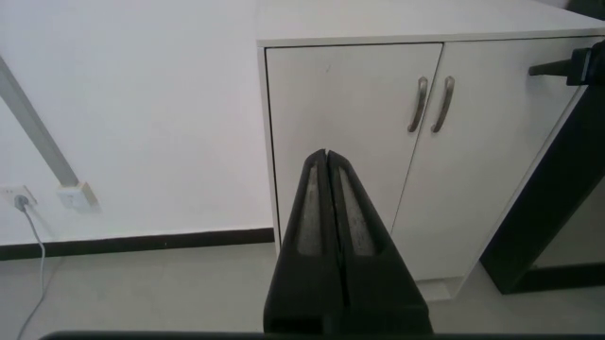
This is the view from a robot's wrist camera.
<question>Please report the distance between the lens and the spot at pixel (205, 227). [cm]</question>
<answer>The spot at pixel (205, 227) sits about 91.7cm away.</answer>
<question>Please report the distance between the lens and the spot at pixel (544, 95). [cm]</question>
<answer>The spot at pixel (544, 95) sits about 45.4cm away.</answer>
<question>Please report the distance between the lens and the spot at pixel (350, 108). [cm]</question>
<answer>The spot at pixel (350, 108) sits about 43.0cm away.</answer>
<question>Please report the distance between the lens and the spot at pixel (108, 290). [cm]</question>
<answer>The spot at pixel (108, 290) sits about 86.7cm away.</answer>
<question>Please report the distance between the lens and the spot at pixel (530, 98). [cm]</question>
<answer>The spot at pixel (530, 98) sits about 45.5cm away.</answer>
<question>Please report the distance between the lens and the spot at pixel (226, 279). [cm]</question>
<answer>The spot at pixel (226, 279) sits about 88.7cm away.</answer>
<question>What distance separates the spot at pixel (32, 58) from the camera? [cm]</question>
<answer>I'd estimate 59.4cm.</answer>
<question>Calculate the distance from the spot at pixel (32, 58) to the spot at pixel (350, 108). [cm]</question>
<answer>It comes to 61.8cm.</answer>
